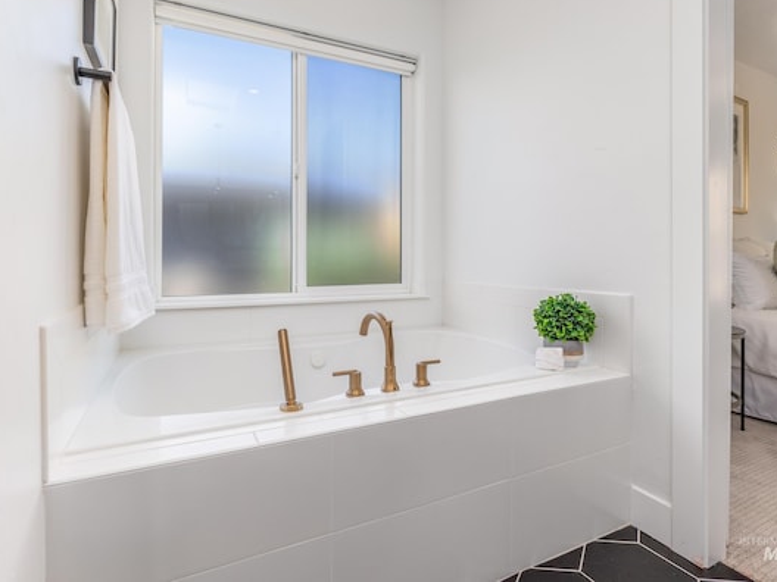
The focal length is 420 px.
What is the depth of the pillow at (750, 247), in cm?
318.6
